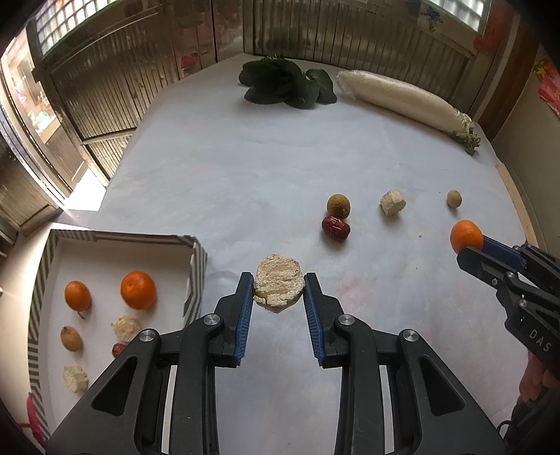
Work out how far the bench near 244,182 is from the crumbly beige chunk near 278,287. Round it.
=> 15 cm
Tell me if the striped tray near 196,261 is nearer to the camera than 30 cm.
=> Yep
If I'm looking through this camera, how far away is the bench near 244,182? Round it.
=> 23 cm
